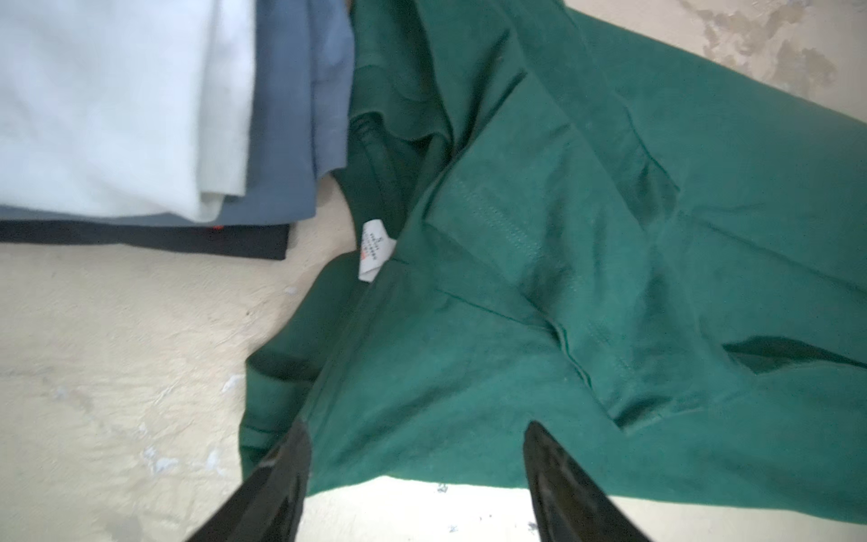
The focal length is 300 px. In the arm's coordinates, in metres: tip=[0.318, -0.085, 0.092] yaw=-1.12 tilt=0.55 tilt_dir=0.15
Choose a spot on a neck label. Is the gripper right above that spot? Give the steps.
Neck label: pixel (375, 249)
Where the gripper would land: (394, 378)
Offset right in the picture: about -0.010 m
Offset up in the picture: about 0.059 m
Picture right, in the arm's axes = (cos(yaw), sin(yaw)) = (cos(-1.12), sin(-1.12)) = (0.436, -0.900)
Picture up, in the arm's axes = (-sin(yaw), cos(yaw)) = (0.900, 0.436)
Move = offset right * picture right + offset up * picture up = -0.010 * (0.436, -0.900) + 0.059 * (0.900, 0.436) = (0.049, 0.035) m
Target = tip + move = (0.318, -0.085) + (0.049, 0.035) = (0.367, -0.050) m
Distance to move = sqrt(0.049^2 + 0.035^2) = 0.060 m
Lined up (within 0.02 m)? 0.060 >= 0.02, so no
